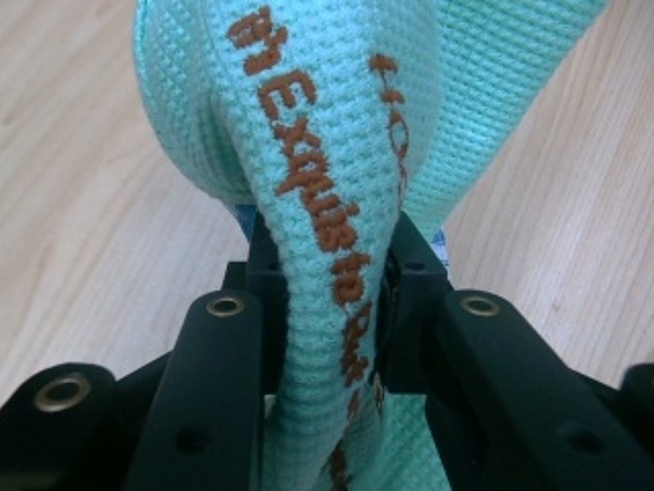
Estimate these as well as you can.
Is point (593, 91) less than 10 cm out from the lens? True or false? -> false
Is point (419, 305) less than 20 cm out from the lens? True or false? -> true
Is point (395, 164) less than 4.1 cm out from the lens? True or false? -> false
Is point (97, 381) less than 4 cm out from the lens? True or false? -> false
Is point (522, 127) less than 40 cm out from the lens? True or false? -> true
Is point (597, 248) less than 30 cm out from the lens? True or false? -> true
